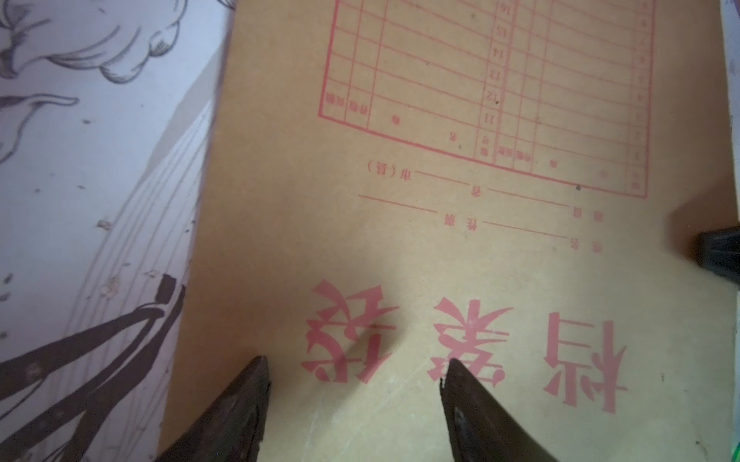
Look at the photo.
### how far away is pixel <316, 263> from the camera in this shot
roughly 103 millimetres

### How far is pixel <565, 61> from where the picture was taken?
roughly 133 millimetres

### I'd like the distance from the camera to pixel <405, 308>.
roughly 111 millimetres

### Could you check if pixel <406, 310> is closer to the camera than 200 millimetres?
yep

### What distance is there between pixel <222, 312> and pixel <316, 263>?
roughly 36 millimetres

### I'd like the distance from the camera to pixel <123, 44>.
roughly 83 millimetres

